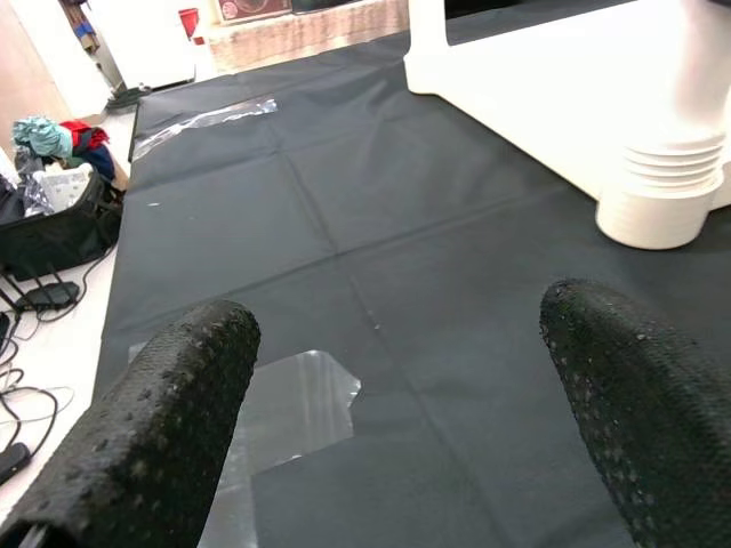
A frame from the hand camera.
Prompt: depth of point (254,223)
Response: 13.8 in

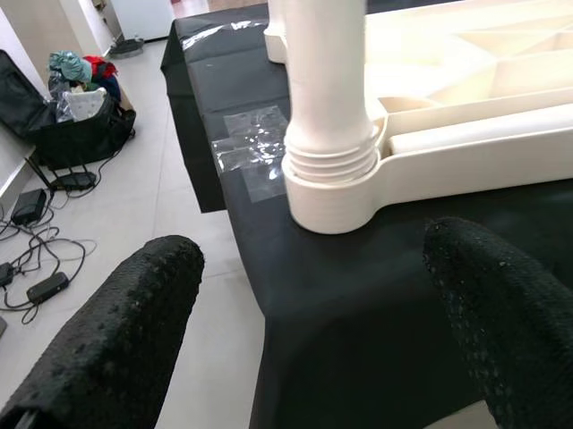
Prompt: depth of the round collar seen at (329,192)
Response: 7.7 in

